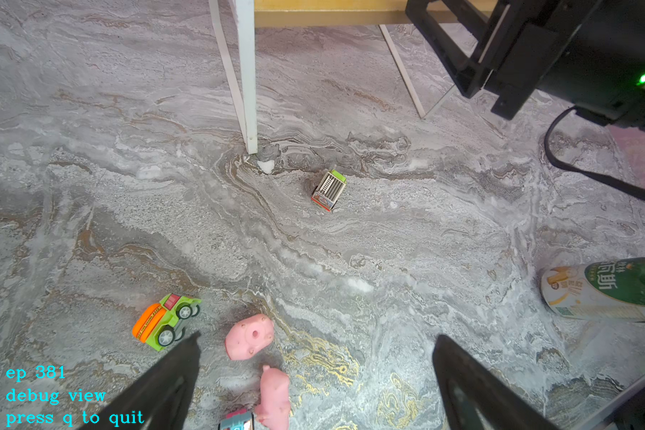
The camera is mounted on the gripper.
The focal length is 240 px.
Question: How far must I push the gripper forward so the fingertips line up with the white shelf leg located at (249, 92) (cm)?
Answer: Approx. 17.5 cm.

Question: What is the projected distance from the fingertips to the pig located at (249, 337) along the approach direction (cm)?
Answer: Approximately 8.8 cm.

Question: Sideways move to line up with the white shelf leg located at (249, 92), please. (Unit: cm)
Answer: Roughly 6.0 cm left.

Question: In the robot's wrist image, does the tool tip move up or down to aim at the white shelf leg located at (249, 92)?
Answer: Go up.

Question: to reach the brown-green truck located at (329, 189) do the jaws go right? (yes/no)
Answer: Yes.

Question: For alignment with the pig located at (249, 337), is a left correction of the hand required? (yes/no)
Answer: Yes.

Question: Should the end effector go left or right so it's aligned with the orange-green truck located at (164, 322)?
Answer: left

